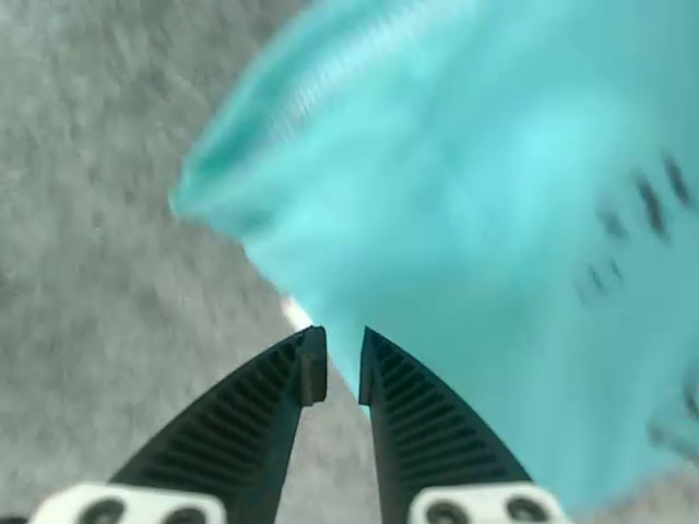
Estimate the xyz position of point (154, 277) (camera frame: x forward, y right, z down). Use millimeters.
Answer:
(157, -66, 5)

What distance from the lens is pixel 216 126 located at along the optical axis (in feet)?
0.439

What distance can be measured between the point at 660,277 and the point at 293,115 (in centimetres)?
11.8

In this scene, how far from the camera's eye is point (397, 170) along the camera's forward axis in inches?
5.38

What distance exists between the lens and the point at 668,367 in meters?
0.164

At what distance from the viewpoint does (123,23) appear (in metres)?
0.124

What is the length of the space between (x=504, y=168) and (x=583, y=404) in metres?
0.092

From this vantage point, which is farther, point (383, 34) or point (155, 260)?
point (155, 260)

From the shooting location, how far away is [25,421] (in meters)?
0.188

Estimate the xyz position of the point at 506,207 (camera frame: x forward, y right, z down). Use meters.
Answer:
(0.140, 0.041, -0.016)

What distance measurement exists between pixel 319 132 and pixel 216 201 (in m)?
0.037

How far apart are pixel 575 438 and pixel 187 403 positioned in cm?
14.2

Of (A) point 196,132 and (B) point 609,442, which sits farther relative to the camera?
(B) point 609,442

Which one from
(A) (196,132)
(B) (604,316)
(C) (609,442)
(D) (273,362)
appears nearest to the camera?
(D) (273,362)

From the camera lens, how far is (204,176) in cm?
14.0

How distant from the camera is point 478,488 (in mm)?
78

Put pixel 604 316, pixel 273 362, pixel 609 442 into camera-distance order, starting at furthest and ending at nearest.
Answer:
pixel 609 442 > pixel 604 316 > pixel 273 362

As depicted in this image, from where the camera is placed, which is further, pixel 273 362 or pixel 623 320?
pixel 623 320

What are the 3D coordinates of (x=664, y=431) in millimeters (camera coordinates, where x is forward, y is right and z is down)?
(177, 109, 61)

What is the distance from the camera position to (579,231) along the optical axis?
142mm

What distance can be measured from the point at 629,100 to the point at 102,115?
139 mm

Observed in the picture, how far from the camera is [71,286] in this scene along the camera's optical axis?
16.1 cm

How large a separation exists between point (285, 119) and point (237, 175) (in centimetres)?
2.1
